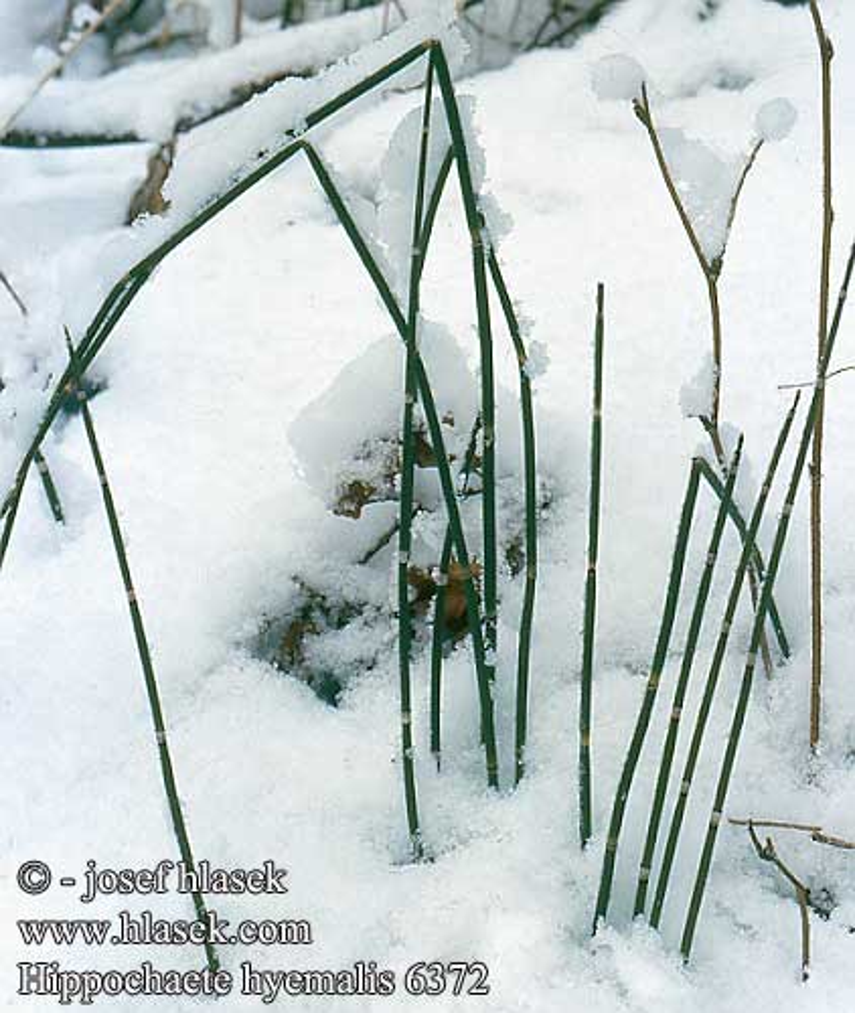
(1) From the camera, how far is the spot at pixel [833, 610] in cm?
Solution: 121.9
(2) Can you tell how far the bent green stem at pixel [647, 693] is from the camera in cm?
Solution: 104.5
(3) Estimate how far from the lens the brown stick at pixel [797, 888] is. Use cm.
Solution: 105.6
(4) What's the front-to-back distance from the horsetail stem segment at pixel [410, 497] to the spot at pixel [566, 665], relative to the camera in cm?
Solution: 16.7
